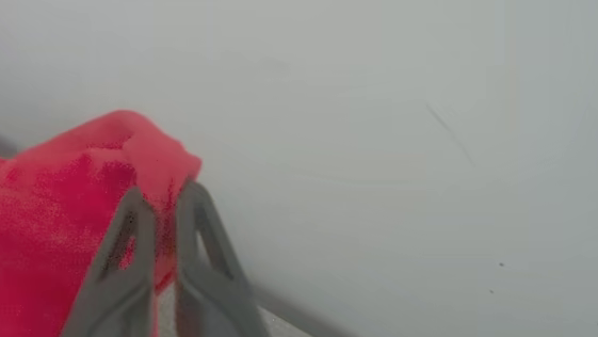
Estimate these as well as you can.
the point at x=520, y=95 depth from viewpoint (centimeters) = 24.5
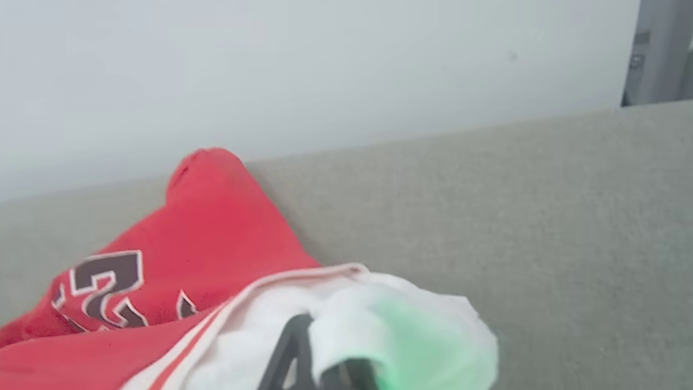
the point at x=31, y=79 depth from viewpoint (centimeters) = 53.8
